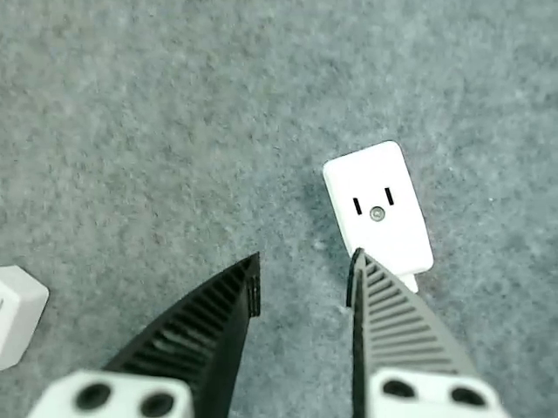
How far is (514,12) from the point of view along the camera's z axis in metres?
0.147

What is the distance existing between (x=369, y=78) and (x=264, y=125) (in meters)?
0.048

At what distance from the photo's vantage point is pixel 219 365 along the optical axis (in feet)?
0.296

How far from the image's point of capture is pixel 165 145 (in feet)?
0.618

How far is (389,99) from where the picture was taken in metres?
0.159

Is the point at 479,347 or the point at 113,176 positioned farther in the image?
the point at 113,176

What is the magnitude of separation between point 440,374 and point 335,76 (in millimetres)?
124

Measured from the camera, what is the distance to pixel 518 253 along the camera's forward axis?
0.473 feet

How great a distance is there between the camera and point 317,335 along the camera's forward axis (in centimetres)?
16.5

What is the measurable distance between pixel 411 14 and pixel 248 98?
74 millimetres

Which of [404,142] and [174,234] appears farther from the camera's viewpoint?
[174,234]

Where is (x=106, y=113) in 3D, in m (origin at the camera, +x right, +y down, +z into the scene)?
(-0.086, -0.048, 0.199)

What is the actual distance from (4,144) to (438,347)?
23.7cm

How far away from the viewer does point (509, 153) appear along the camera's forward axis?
146 millimetres

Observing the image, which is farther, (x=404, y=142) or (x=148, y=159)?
(x=148, y=159)

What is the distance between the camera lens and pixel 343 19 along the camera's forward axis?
0.165m

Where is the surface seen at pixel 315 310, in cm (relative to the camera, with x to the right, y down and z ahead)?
(1.5, 4.3, 16.6)

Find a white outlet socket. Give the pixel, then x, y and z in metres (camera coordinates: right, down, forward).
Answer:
(378, 209), at (0.035, 0.000, 0.139)
